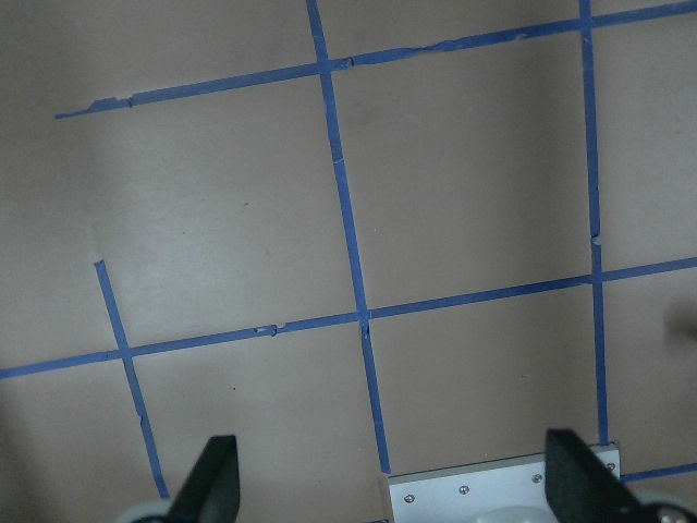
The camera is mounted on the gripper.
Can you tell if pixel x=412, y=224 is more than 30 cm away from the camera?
Yes
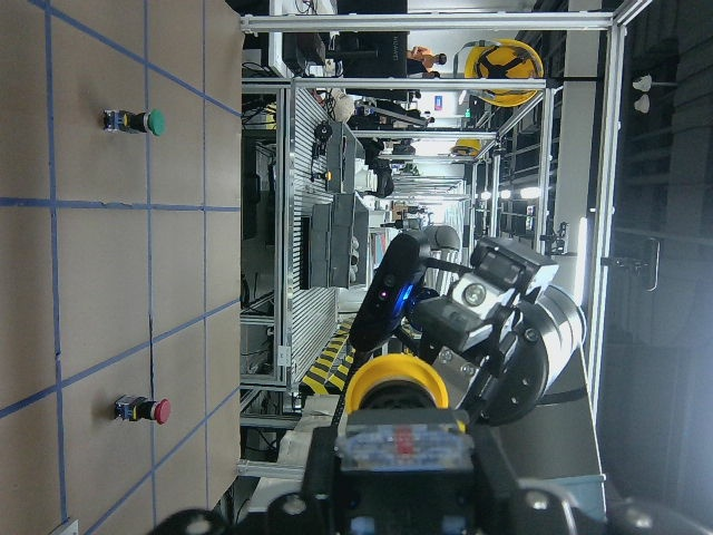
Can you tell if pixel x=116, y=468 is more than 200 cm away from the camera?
No
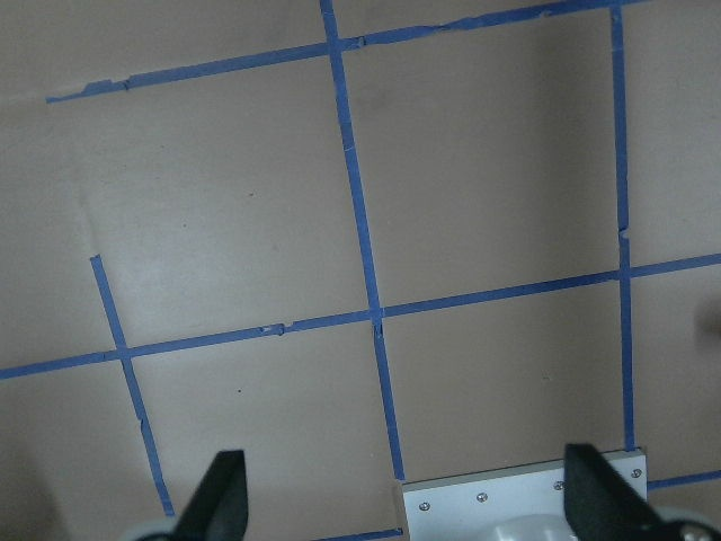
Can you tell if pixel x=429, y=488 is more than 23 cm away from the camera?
Yes
